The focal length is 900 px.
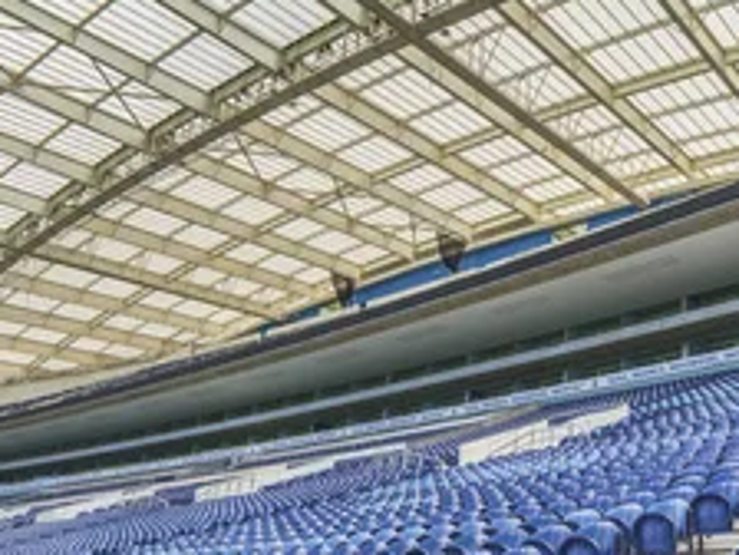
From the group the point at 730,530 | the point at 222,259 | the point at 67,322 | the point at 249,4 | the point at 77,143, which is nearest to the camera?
the point at 730,530

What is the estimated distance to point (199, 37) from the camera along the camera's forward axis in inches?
654

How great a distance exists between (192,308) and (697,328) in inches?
634

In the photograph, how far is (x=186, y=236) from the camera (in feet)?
79.6

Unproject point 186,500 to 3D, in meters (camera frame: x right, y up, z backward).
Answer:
(-4.11, -5.28, -21.90)

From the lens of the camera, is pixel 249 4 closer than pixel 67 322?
Yes

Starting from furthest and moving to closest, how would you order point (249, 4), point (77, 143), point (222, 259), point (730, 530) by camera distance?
1. point (222, 259)
2. point (77, 143)
3. point (249, 4)
4. point (730, 530)

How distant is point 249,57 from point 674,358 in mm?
12468

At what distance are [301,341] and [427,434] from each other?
19.2ft

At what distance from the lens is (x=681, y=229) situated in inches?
723

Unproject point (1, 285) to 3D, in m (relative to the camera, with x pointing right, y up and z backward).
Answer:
(-9.45, -0.49, -27.27)

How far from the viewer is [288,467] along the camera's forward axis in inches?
874

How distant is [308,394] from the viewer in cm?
3216

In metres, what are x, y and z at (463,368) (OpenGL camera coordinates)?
(2.88, -2.77, -27.10)

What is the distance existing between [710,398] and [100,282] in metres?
18.4

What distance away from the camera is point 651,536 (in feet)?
18.3

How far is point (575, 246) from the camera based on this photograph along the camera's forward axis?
20.2 metres

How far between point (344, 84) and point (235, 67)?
184cm

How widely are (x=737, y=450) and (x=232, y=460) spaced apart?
820 inches

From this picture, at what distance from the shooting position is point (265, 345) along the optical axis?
27.8 meters

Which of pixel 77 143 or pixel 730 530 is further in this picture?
pixel 77 143

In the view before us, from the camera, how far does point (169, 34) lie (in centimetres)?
1658

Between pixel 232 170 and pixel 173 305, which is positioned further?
pixel 173 305
